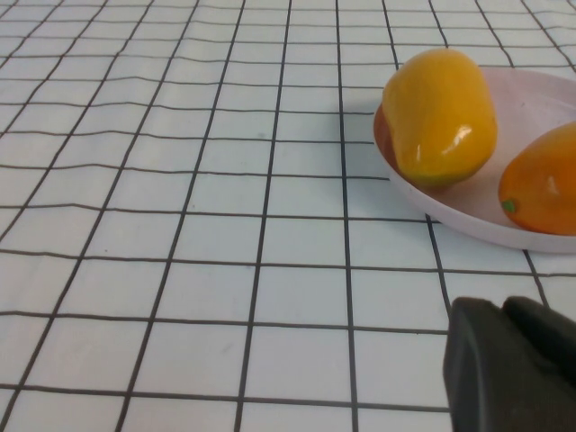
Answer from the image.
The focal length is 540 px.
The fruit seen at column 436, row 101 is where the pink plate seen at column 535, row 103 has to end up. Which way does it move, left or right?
left

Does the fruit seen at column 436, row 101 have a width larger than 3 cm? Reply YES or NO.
YES

